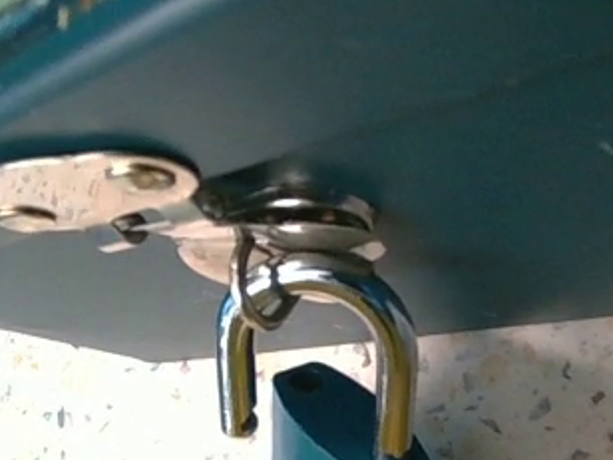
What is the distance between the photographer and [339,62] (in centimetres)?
4.3

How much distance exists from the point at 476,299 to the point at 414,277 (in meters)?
0.01

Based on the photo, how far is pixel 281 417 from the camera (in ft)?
0.30

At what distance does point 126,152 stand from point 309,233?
0.068ft

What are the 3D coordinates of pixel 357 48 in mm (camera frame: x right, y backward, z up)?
(3, -41, 9)

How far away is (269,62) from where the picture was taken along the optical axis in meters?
0.04

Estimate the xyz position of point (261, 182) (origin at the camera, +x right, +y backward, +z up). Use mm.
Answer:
(-4, -66, 4)

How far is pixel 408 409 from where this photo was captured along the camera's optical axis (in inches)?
3.11

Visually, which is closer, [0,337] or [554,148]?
[554,148]

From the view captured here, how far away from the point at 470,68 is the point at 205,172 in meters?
0.02

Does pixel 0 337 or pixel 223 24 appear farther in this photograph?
pixel 0 337

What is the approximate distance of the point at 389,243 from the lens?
0.08 m

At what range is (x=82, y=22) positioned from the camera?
0.150 ft

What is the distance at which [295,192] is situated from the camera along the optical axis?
0.221 ft

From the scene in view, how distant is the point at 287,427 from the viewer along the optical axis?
0.295 ft

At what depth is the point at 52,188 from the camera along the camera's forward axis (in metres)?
0.06

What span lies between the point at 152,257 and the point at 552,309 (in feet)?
0.16

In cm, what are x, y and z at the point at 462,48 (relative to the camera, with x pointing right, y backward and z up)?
(0.8, -4.0, 0.9)

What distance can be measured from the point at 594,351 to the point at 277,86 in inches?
2.62

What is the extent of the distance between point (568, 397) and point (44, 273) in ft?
0.22
